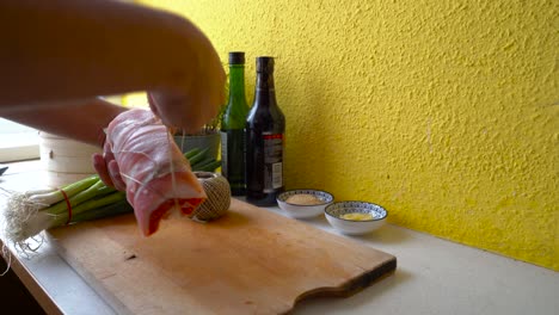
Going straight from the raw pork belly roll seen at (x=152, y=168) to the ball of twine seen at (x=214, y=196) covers 0.220 metres.
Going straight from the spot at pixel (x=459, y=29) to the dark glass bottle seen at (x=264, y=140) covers 0.371 metres.
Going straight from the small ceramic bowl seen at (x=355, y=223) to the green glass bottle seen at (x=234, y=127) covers 0.348 metres.
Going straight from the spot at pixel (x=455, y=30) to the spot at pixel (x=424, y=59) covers 0.065 metres.
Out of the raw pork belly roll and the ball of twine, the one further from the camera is the ball of twine.
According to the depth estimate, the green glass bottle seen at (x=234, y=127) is 1.208 metres from the camera.
